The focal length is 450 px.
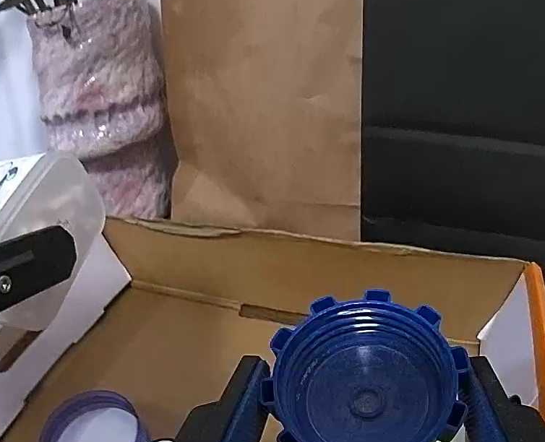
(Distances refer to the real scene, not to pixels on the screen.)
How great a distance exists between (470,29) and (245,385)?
0.721 ft

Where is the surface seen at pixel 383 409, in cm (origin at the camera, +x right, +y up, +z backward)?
(2.7, -4.8, -10.3)

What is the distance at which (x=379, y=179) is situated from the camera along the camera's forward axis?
0.921 feet

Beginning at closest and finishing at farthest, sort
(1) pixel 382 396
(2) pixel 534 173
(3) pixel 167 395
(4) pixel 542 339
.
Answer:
(1) pixel 382 396, (4) pixel 542 339, (2) pixel 534 173, (3) pixel 167 395

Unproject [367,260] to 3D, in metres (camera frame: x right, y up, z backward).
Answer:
(0.056, -0.023, -0.258)

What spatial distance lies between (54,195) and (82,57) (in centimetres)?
25.9

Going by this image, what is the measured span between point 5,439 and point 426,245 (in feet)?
1.035

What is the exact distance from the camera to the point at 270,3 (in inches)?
12.17

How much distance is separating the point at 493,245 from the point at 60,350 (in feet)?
1.018

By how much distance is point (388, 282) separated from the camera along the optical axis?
0.260 m

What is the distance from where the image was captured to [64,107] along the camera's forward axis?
36.2 centimetres

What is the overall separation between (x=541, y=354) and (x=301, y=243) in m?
0.154

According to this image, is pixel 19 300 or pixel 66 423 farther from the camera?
pixel 66 423

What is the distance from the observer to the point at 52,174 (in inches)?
5.76

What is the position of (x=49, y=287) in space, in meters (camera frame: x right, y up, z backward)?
(-0.074, -0.020, -0.132)

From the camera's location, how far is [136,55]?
0.380 meters

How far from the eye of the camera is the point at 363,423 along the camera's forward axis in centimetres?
10.1

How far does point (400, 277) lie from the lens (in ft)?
0.834

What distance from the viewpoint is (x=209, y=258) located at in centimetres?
31.1

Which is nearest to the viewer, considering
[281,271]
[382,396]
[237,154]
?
[382,396]

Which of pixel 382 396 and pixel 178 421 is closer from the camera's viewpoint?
pixel 382 396

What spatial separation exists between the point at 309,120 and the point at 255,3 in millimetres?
103

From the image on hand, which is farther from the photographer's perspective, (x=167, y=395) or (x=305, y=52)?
(x=305, y=52)
